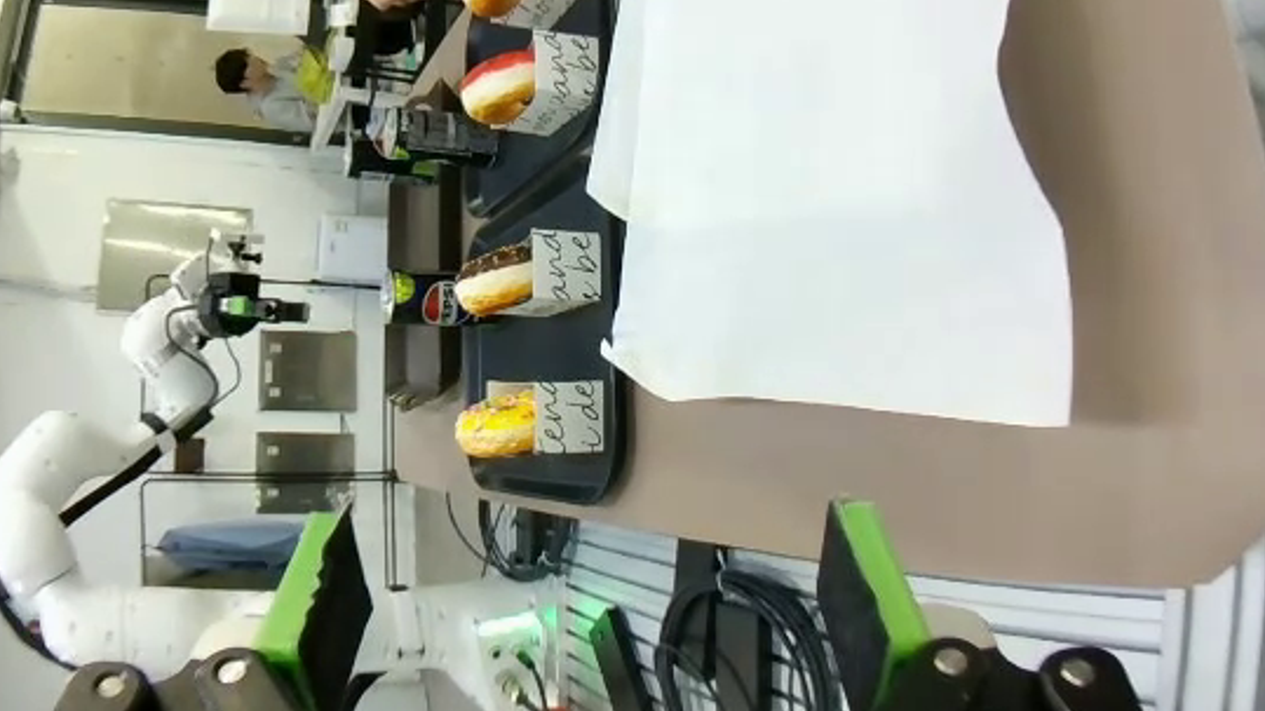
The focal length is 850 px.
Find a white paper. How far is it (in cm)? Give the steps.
Position in the image: (562, 55)
Endpoints: (544, 136), (572, 36)
Apparent size = √((572 − 544)² + (136 − 36)²) = 104 px
Actual size ≈ 8.7 cm
Distance from the camera = focal length × actual size ÷ apparent size = 850 × 8.7 ÷ 104 = 71.1 cm
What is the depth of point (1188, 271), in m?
0.228
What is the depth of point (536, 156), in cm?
75.2
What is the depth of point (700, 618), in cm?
71.0
